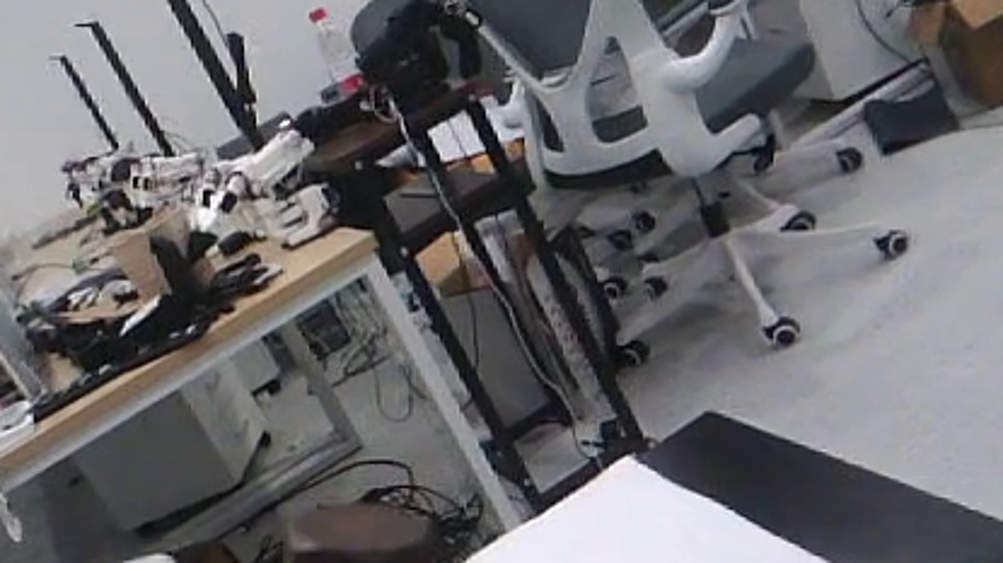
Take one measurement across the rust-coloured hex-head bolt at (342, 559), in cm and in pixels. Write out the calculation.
Actual span ≈ 1.3 cm
Edges: (288, 559), (436, 559)
Span in the image = 436 − 288 = 148 px
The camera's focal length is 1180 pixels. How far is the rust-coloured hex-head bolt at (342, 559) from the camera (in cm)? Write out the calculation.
Depth = focal length × actual span ÷ span in the image = 1180 × 1.3 ÷ 148 = 10.4 cm
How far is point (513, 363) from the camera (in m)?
2.658
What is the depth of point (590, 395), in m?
2.621
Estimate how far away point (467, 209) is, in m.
2.227
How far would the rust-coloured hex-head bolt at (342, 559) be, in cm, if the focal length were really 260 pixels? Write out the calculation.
Depth = focal length × actual span ÷ span in the image = 260 × 1.3 ÷ 148 = 2.3 cm
